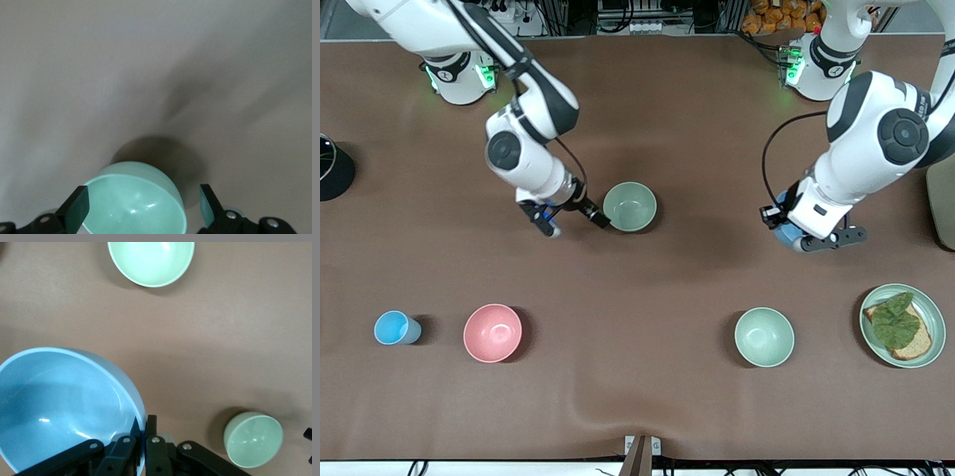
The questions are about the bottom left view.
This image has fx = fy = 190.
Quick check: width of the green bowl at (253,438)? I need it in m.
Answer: approximately 0.137 m
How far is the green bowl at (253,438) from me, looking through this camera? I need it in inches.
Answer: approximately 18.1 in
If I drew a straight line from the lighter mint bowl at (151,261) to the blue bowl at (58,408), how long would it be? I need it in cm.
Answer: approximately 28.4 cm
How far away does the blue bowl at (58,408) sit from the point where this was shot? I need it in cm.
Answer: approximately 18.1 cm
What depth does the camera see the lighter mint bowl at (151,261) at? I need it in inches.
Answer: approximately 13.2 in
